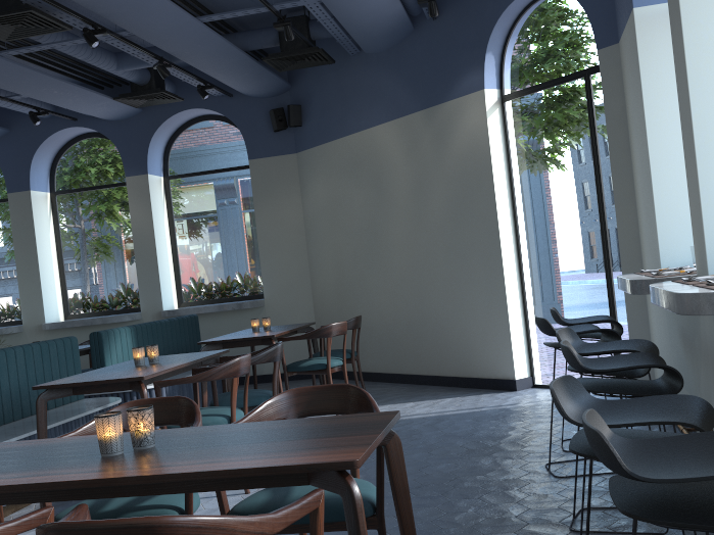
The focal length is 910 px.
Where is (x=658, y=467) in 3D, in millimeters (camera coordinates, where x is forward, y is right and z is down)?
(1843, 615, 408)

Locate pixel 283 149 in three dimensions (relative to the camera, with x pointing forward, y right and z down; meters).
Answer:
(10.78, -0.87, -1.40)

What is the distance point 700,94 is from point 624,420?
2.39 meters

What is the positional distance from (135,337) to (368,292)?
2718 mm

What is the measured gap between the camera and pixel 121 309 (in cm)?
1172

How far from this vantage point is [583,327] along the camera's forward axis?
16.6 feet

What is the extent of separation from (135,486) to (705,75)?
10.5ft

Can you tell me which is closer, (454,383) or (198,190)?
(454,383)

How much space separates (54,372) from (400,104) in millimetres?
4264

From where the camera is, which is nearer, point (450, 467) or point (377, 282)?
point (450, 467)

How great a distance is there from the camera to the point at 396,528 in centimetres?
418

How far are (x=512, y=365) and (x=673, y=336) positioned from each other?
2556mm

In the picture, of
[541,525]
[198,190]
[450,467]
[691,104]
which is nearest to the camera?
[541,525]

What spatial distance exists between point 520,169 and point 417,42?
1.71 meters

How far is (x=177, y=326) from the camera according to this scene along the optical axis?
9.05 m

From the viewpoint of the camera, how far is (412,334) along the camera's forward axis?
9.18 meters

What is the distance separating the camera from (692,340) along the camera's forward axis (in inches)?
192

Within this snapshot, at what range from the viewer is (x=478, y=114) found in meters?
8.09

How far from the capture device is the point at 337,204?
10115mm

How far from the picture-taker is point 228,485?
238cm

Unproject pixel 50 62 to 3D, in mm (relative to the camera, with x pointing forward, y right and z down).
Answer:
(9724, -3276, -2188)

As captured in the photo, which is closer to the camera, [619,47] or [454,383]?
[619,47]

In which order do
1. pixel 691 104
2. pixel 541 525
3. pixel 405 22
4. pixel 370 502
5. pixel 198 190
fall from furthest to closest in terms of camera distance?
pixel 198 190 > pixel 405 22 > pixel 691 104 > pixel 541 525 > pixel 370 502
